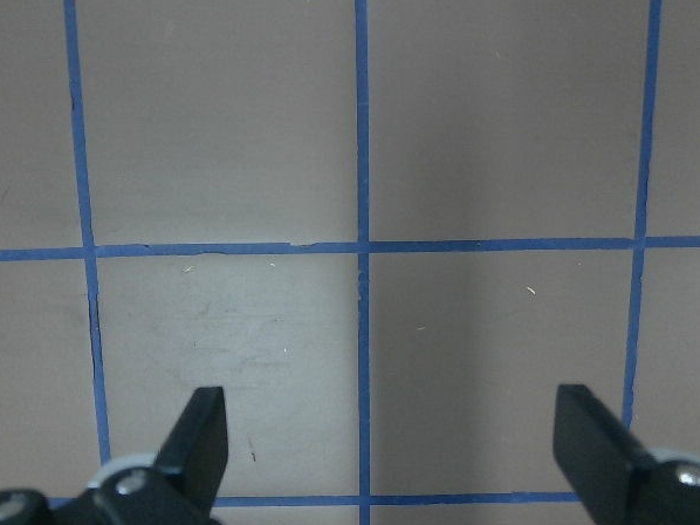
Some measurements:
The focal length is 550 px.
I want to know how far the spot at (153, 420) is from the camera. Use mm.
501 mm, roughly.

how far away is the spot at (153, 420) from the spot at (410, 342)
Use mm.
It comes to 245 mm.

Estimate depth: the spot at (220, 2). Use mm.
447 mm or so.

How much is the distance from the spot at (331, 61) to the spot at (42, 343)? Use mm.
Roughly 356 mm.

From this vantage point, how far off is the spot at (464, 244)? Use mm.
Roughly 476 mm.

